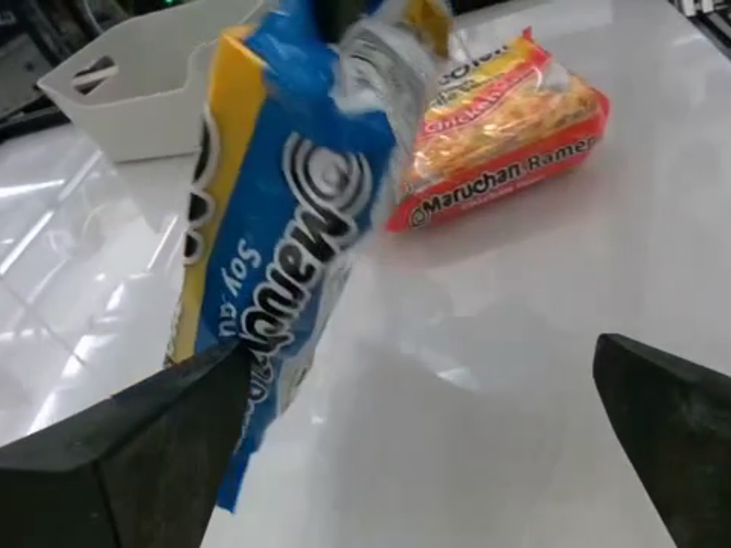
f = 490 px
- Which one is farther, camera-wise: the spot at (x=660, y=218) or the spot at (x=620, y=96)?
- It would be the spot at (x=620, y=96).
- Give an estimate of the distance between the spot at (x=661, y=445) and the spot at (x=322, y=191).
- Approximately 7.4 cm.
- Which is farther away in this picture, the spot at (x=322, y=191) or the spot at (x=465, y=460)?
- I think the spot at (x=465, y=460).
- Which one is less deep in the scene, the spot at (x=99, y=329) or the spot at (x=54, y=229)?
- The spot at (x=99, y=329) is nearer.
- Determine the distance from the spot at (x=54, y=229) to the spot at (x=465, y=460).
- roughly 39.0 cm
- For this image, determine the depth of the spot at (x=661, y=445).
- Around 8.4 cm.
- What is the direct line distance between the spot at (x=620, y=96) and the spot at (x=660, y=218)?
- About 11.7 cm.
